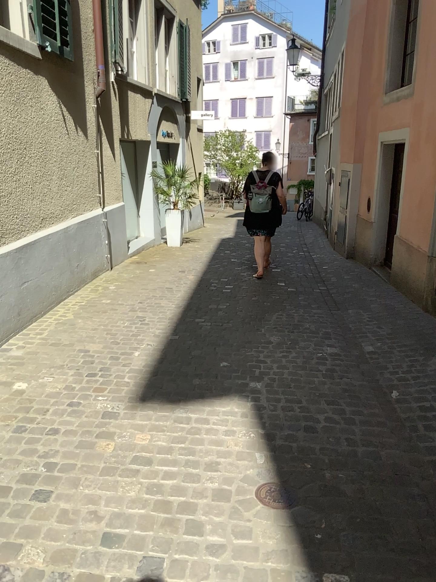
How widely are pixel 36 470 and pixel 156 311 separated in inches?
99.4

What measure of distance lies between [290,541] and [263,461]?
51cm

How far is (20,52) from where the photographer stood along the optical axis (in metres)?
4.15

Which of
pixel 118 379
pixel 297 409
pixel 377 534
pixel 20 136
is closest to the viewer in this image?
pixel 377 534

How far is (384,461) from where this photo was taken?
2.32 m

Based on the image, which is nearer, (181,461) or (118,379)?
(181,461)

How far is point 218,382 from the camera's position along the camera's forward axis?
3.14 metres

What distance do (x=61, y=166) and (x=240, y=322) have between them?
2490 millimetres

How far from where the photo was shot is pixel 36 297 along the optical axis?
14.0ft

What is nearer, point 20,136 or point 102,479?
point 102,479

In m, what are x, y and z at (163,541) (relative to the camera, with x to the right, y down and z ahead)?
(-0.20, 0.93, 1.79)

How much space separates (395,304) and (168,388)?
2.76 meters

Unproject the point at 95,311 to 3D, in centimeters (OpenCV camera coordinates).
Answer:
(-115, 21, 450)

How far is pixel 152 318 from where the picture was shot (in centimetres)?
440

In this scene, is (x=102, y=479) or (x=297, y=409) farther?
(x=297, y=409)

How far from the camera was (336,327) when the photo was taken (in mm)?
4270

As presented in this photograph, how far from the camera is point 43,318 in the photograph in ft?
14.0

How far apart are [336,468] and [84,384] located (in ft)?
5.28

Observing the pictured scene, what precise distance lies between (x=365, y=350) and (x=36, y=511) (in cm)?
262

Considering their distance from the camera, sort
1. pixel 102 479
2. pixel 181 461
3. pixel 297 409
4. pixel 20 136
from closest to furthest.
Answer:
pixel 102 479 < pixel 181 461 < pixel 297 409 < pixel 20 136

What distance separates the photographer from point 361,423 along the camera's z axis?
2.67m

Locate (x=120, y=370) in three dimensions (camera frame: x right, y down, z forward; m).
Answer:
(-0.66, 0.55, 3.26)

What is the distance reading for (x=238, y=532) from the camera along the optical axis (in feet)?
6.07
